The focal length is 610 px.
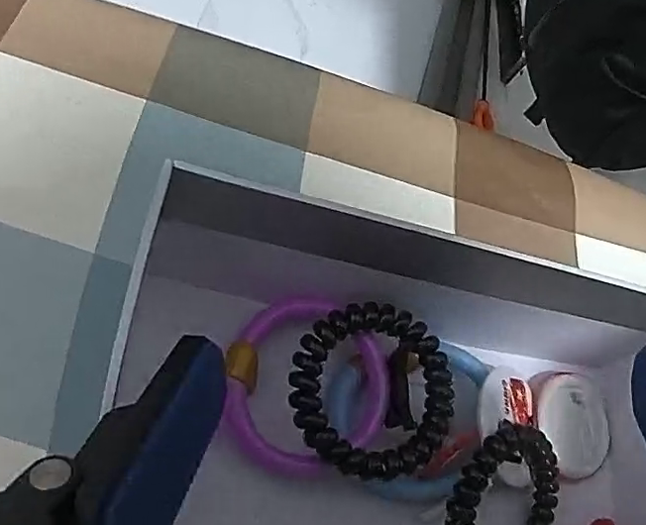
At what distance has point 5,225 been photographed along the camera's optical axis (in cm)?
17.6

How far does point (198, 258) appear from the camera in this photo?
0.566ft

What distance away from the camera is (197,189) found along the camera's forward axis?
14.2cm

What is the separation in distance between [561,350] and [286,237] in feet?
0.383

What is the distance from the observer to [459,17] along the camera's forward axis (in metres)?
0.944

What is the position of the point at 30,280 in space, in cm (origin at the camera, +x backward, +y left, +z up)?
(-17.2, 9.0, -0.8)

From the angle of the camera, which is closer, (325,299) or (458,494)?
(458,494)

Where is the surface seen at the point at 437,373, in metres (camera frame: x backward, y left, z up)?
(-0.179, -0.034, -0.034)

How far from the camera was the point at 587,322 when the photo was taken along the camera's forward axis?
191mm

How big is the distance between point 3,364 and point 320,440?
0.308ft

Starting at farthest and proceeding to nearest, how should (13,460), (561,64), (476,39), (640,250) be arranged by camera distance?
1. (476,39)
2. (561,64)
3. (640,250)
4. (13,460)

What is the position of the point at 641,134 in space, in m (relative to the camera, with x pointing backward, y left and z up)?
(-0.435, -0.254, 0.100)

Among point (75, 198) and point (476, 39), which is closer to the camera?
point (75, 198)

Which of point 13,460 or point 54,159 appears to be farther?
point 54,159

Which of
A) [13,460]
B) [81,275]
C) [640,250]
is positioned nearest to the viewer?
[13,460]

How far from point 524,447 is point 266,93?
16.1 centimetres

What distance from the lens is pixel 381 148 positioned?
0.797 ft

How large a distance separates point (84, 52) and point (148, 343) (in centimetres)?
11.3

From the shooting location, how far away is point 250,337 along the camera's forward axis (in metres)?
0.177

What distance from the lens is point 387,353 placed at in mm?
182

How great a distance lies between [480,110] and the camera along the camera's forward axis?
33.53 inches

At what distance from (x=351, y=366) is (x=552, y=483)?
0.081 meters

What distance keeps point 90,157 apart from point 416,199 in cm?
12.5
